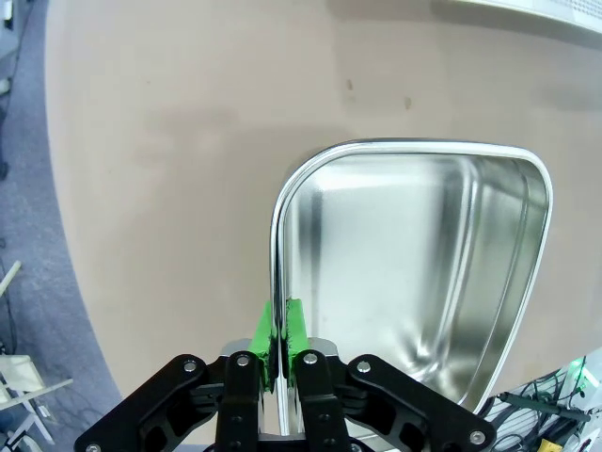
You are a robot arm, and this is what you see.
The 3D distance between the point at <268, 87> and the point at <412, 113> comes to 13.9 cm.
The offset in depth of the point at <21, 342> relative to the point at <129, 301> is 103.3 cm.
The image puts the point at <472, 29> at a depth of 27.9 cm.
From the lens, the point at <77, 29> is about 26.1 cm away.
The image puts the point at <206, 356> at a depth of 36.0 cm.
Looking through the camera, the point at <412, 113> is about 30.2 cm away.
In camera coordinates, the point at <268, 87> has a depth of 29.1 cm.
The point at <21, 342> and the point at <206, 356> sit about 178.6 cm from each other.
